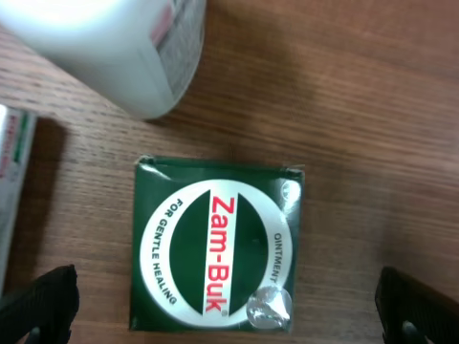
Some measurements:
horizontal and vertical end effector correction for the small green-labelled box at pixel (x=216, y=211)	left 4 millimetres; up 12 millimetres
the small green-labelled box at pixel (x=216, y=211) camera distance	108 millimetres
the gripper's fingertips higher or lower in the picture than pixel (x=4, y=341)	higher
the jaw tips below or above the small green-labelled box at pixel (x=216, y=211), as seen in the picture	below
